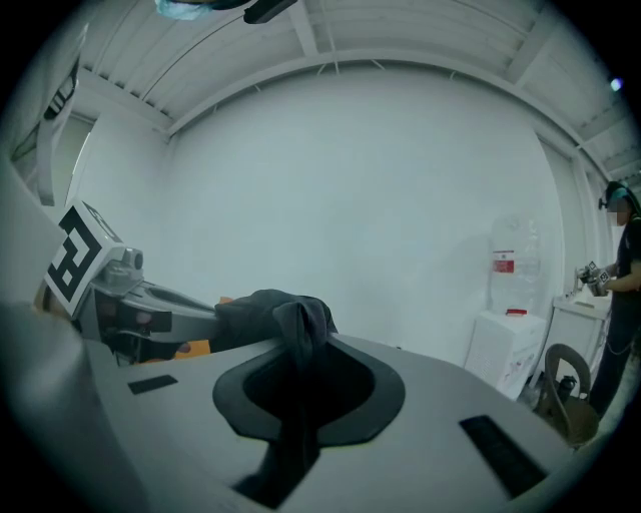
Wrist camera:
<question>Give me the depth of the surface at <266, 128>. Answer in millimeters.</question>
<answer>approx. 946 mm</answer>
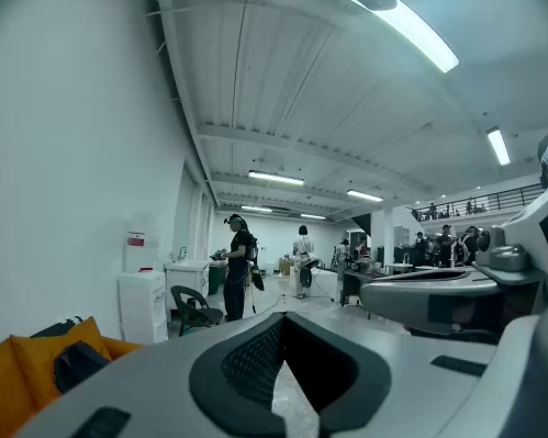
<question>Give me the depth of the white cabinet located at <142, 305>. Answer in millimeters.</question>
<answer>approx. 983 mm</answer>
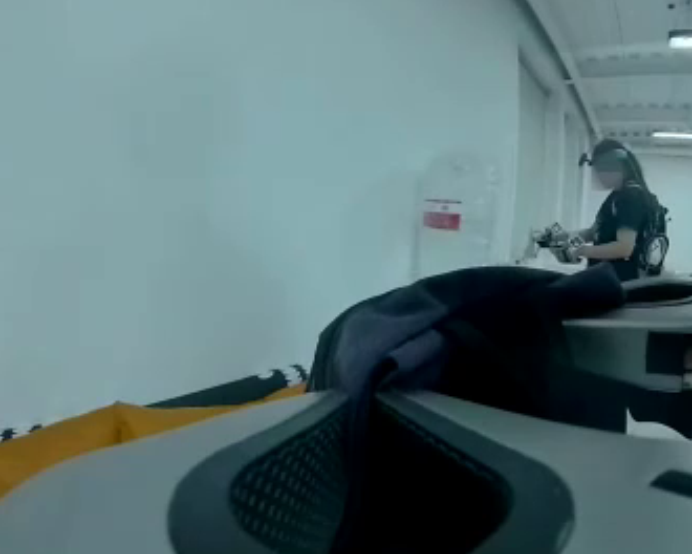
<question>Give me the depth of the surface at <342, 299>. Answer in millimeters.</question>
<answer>approx. 1041 mm</answer>
